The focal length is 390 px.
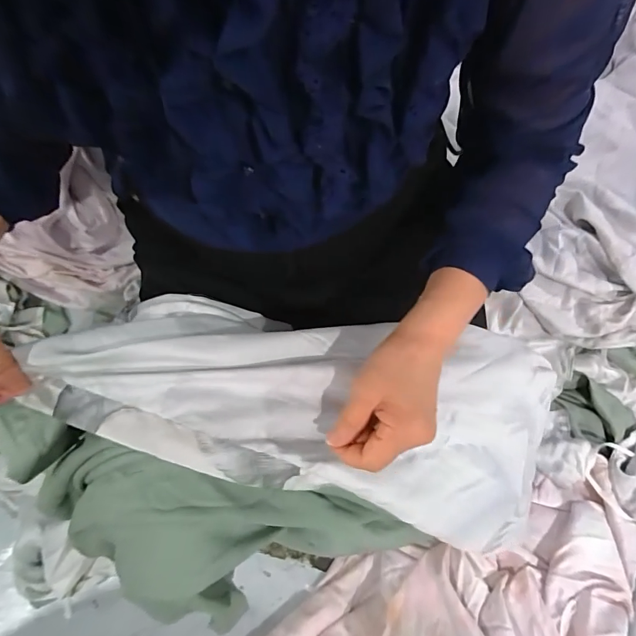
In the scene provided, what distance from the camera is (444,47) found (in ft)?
0.666

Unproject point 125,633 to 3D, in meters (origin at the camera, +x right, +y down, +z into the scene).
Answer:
(-0.334, 0.551, 0.678)

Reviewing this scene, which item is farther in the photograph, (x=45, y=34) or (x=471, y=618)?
(x=471, y=618)

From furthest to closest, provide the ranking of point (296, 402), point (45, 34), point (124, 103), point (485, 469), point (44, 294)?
point (44, 294) > point (485, 469) > point (296, 402) > point (124, 103) > point (45, 34)

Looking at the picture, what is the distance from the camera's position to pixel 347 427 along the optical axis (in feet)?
1.026

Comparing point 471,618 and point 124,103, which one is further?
point 471,618

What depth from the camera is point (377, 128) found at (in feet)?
0.792

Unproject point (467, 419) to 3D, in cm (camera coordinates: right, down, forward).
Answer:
(15.6, 10.7, 40.3)

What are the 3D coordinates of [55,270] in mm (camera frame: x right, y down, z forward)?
(-577, -103, 878)

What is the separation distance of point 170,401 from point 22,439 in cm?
13.9

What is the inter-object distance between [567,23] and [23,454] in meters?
0.498

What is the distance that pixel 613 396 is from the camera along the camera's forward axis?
736 millimetres

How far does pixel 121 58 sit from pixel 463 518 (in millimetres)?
465

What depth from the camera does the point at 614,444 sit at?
2.332 feet

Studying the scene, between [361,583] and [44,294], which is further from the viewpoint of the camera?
[44,294]

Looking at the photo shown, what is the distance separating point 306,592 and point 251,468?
52.4 cm

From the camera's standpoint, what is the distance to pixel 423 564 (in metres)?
0.615

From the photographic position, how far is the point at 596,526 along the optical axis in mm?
607

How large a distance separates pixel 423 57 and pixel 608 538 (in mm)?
745

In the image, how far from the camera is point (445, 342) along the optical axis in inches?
12.34

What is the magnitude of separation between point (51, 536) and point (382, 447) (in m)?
0.669

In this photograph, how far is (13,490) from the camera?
722mm

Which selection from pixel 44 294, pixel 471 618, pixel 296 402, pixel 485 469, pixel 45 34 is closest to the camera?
pixel 45 34
